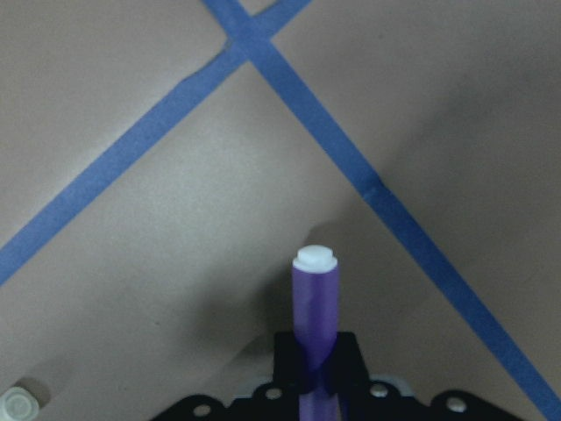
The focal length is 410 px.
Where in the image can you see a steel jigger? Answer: Not in this picture
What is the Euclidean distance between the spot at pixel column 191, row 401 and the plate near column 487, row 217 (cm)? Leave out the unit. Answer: Not visible
Estimate the distance between the camera and the spot at pixel column 452, row 84. Report lengths in cm. Leave out the unit. Answer: 14.8
Estimate how far from the lens the spot at pixel column 145, row 158 is. Report lengths in cm. Leave out the unit. Answer: 14.9
Find a pen and give the pixel. Answer: column 314, row 303
